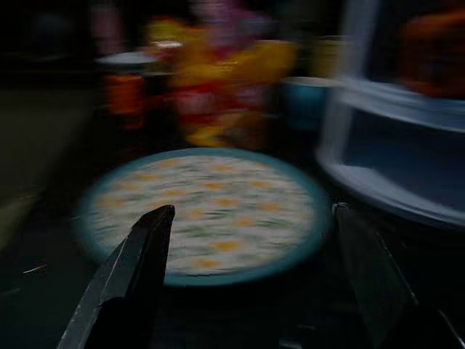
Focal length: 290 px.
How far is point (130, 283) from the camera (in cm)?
6.8
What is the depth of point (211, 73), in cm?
38.4
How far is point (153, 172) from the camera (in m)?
0.322
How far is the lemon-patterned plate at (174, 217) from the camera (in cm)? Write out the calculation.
Actual size ~ 21.4 cm
Edges: (77, 217), (330, 217)
Size in pixels = 330 - 77 = 253 px
Distance = focal length * actual size / size in pixels = 290 * 21.4 / 253 = 24.5 cm
